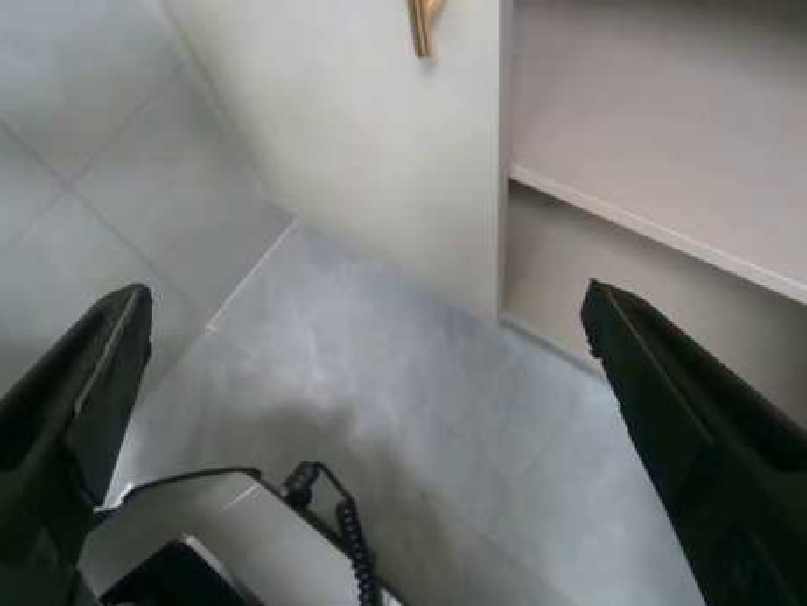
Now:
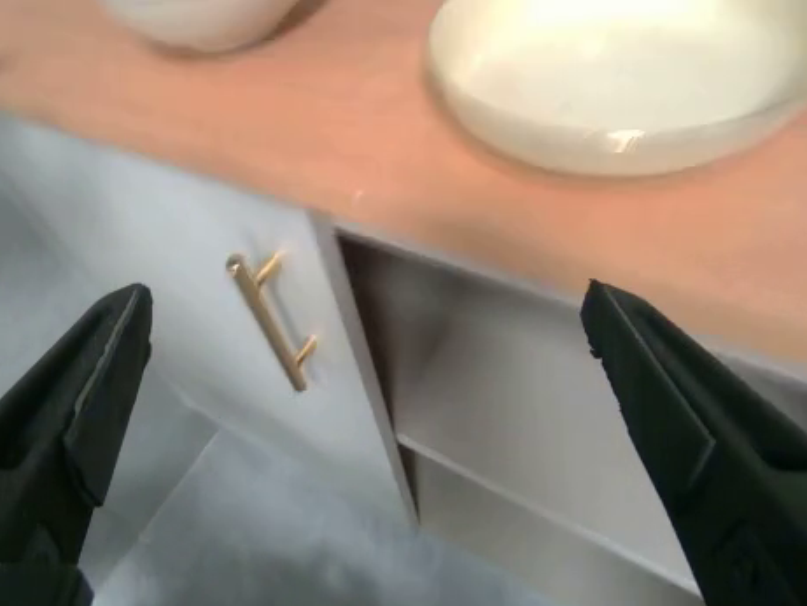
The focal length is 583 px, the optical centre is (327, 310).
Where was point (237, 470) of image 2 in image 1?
[308, 266]
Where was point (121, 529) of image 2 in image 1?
[193, 312]
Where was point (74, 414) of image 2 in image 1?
on the gripper
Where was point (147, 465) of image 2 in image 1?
[221, 250]
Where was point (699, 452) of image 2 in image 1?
on the gripper
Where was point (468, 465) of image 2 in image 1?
[600, 195]
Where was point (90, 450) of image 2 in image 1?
on the gripper
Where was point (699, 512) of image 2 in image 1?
on the gripper
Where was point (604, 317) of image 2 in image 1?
on the gripper
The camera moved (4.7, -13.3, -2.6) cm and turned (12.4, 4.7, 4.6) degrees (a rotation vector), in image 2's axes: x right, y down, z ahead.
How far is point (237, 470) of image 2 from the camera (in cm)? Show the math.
In image 1: (308, 266)
Lens distortion: small
With the camera's turn undone = (308, 266) rotated by (-12.4, -4.7, -4.6) degrees = (261, 397)
Disparity in y = 397 − 470 = -73 px
Pixels from centre = 397 − 310 = 87 px
Depth = (focal length × move down − pixels from centre × move ahead) / disparity = (583 × (-13.3) − 87 × (-2.6)) / (-73) = (-7753.9 − (-226.2)) / (-73) = -7527.7 / (-73) = 103.1 cm
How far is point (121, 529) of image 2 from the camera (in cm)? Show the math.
In image 1: (193, 312)
Lens distortion: small
With the camera's turn undone = (193, 312) rotated by (-12.4, -4.7, -4.6) degrees = (143, 455)
Disparity in y = 455 − 529 = -74 px
Pixels from centre = 455 − 310 = 145 px
Depth = (focal length × move down − pixels from centre × move ahead) / disparity = (583 × (-13.3) − 145 × (-2.6)) / (-74) = (-7753.9 − (-377)) / (-74) = -7376.9 / (-74) = 99.7 cm
